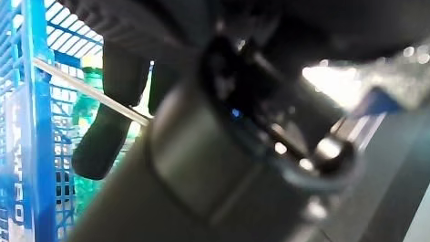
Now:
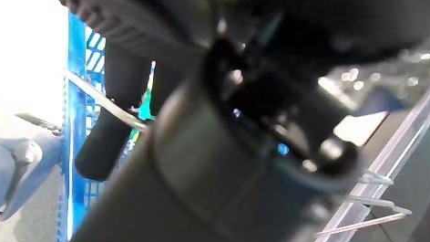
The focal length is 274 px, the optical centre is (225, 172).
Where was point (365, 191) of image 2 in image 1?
hidden
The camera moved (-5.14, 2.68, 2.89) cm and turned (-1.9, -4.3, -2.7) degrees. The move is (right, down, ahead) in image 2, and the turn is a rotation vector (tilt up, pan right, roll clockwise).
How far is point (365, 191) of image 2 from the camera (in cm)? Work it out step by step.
Match in image 1: hidden, so can't triangulate
Estimated depth ≈ 57.2 cm
